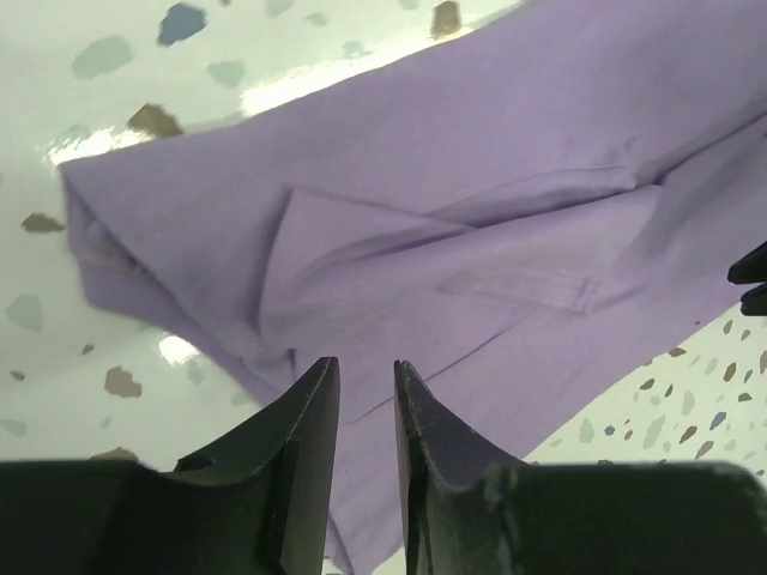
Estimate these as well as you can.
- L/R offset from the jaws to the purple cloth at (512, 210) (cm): right 7.3
